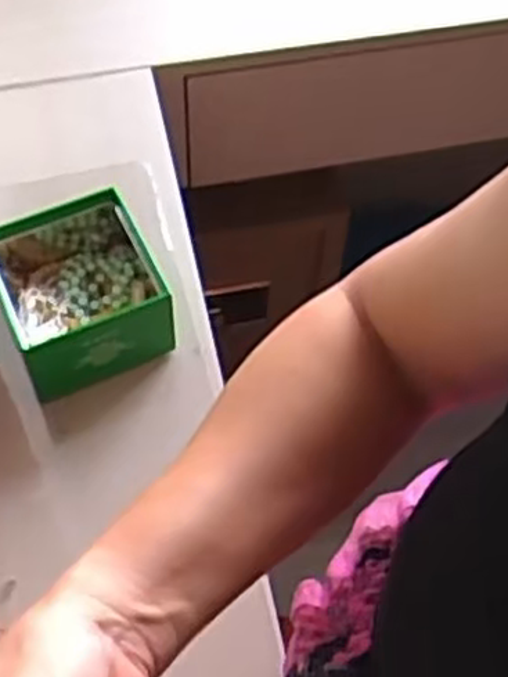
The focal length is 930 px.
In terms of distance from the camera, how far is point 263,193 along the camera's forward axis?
3.558 ft

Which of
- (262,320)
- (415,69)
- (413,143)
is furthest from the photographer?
(262,320)

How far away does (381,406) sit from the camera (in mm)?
419

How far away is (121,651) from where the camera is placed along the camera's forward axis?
0.34 m

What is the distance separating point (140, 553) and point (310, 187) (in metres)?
0.79

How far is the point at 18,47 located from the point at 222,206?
32.9cm

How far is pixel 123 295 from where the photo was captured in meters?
0.66

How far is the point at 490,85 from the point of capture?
36.39 inches

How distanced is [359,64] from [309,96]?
0.06m

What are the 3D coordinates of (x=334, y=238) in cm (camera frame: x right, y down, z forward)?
(10.5, -13.1, 121.8)

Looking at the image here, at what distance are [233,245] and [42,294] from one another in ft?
1.77

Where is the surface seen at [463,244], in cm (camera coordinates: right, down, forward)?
(7.9, -3.6, 35.4)

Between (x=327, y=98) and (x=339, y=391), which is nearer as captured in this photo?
(x=339, y=391)

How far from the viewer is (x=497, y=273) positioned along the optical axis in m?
0.33

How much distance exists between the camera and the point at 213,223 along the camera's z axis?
111.1cm

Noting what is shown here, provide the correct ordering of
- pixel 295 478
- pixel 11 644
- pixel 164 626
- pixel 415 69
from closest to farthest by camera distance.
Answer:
pixel 11 644, pixel 164 626, pixel 295 478, pixel 415 69

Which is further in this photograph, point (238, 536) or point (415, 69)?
point (415, 69)

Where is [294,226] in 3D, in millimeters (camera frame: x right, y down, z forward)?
(50, -141, 1162)

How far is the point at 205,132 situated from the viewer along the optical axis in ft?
2.93

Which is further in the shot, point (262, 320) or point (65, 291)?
point (262, 320)

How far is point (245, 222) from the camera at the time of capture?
3.679 ft

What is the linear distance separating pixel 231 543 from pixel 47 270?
0.35m

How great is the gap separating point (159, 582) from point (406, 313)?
144mm
